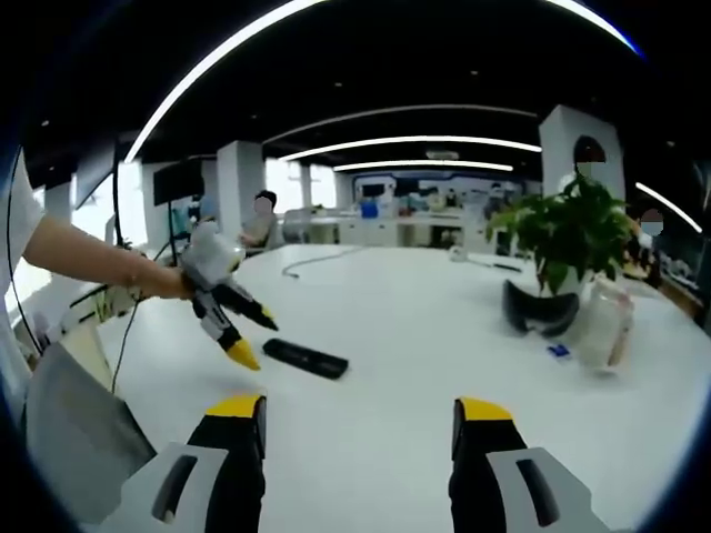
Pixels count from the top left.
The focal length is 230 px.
* **nearer item, the point at [364, 298] vs the remote near [306, 359]:** remote near [306, 359]
* **the remote near [306, 359] distance from the tabletop near [444, 333] (cm):** 25
* **the point at [273, 413] vs the tabletop near [444, 333] nearer:** point at [273, 413]
